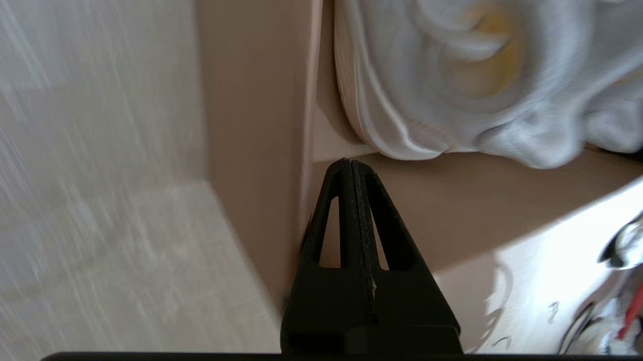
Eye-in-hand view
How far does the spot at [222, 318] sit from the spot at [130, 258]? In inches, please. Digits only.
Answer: 3.7
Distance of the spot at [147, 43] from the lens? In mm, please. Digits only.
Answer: 164
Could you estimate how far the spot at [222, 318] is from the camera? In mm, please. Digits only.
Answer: 262
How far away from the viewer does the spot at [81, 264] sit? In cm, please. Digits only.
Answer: 18.7
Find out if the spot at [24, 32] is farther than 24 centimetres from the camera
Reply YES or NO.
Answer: NO.
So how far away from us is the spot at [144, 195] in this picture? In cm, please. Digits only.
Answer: 19.2
